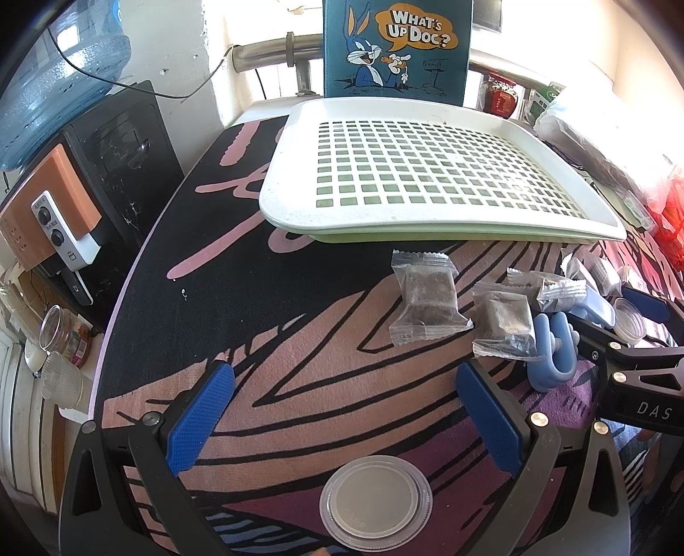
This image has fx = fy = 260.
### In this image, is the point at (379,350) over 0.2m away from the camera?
No

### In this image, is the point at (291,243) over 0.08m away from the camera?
Yes

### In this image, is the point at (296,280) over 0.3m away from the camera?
No

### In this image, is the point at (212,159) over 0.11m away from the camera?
Yes

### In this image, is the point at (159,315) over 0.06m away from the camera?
Yes

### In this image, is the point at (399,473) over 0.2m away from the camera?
No

